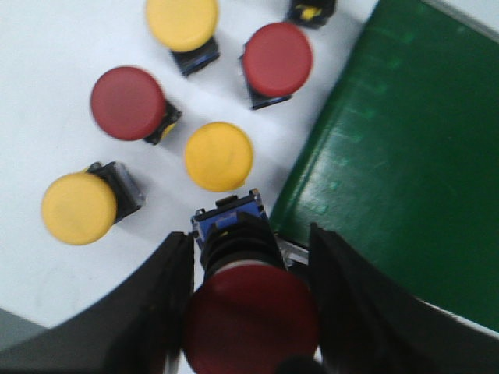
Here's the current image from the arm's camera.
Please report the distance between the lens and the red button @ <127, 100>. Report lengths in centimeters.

The z-distance from the camera to the red button @ <127, 100> is 20.0 centimeters.

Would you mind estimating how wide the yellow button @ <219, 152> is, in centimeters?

The estimated width of the yellow button @ <219, 152> is 3.7 centimeters.

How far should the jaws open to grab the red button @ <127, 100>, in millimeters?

The width of the red button @ <127, 100> is 38 millimeters.

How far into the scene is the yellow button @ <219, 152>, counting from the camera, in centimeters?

Relative to the camera, the yellow button @ <219, 152> sits at a depth of 20.8 centimeters.

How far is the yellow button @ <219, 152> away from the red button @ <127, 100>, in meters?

As the crow flies, the yellow button @ <219, 152> to the red button @ <127, 100> is 0.055 meters.

